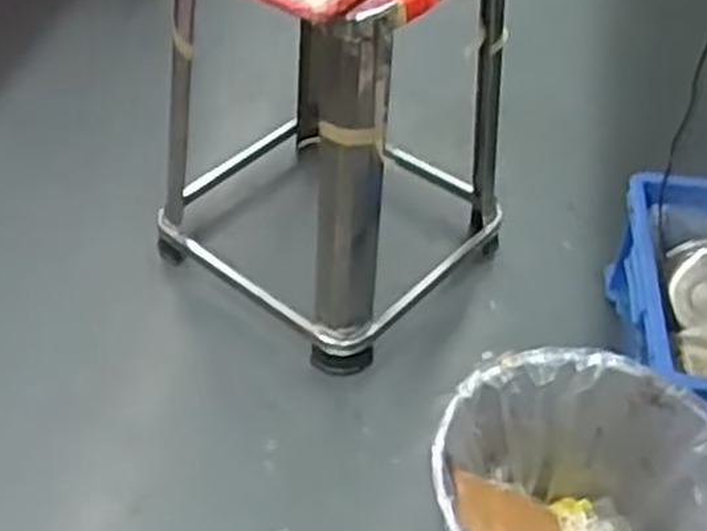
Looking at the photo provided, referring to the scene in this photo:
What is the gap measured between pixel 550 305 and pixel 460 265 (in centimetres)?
17.0

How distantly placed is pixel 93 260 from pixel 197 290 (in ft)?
0.585

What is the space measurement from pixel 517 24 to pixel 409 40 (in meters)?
0.719

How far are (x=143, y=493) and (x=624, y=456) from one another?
1.798 ft

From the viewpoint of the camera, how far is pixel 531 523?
89.8 centimetres

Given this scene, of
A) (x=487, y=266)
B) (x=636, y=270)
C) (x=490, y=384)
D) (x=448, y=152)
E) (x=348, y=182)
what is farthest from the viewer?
(x=448, y=152)

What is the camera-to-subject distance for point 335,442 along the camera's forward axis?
115.6 centimetres

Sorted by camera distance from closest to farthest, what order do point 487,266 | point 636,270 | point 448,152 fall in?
1. point 636,270
2. point 487,266
3. point 448,152

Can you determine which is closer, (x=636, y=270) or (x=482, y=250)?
(x=636, y=270)

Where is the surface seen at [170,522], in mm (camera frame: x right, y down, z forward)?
(-213, 297, 1151)

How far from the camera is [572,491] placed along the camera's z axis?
106.4 centimetres

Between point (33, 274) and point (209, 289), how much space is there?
24.6 centimetres

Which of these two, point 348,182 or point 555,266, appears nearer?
point 348,182

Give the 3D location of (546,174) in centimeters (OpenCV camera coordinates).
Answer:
(32.4, -15.5, 169.5)

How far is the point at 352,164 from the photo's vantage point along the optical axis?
112.7 cm

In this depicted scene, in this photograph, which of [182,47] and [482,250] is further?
[482,250]

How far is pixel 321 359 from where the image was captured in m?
1.283

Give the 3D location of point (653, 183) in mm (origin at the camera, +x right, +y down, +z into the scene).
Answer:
(396, -109, 1340)

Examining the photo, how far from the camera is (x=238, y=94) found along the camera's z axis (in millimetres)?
1692

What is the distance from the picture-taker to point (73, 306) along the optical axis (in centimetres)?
132.6

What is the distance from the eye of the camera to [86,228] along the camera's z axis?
4.620 ft

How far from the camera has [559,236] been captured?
5.111 feet

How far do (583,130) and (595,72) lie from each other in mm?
166
